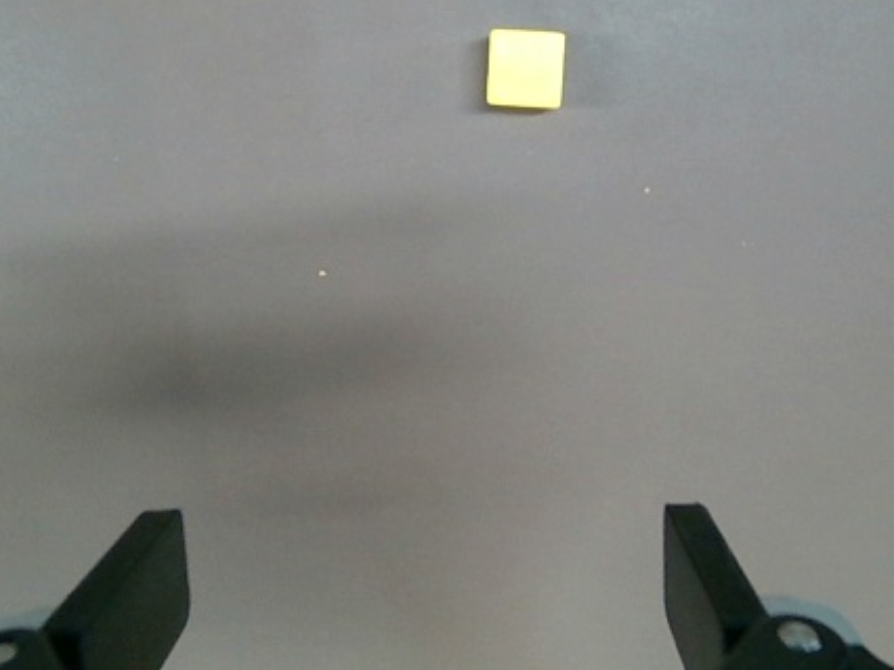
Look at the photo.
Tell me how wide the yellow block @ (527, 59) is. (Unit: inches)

Best guess: 1.9 inches.

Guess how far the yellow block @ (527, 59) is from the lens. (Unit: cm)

54.6 centimeters or so.

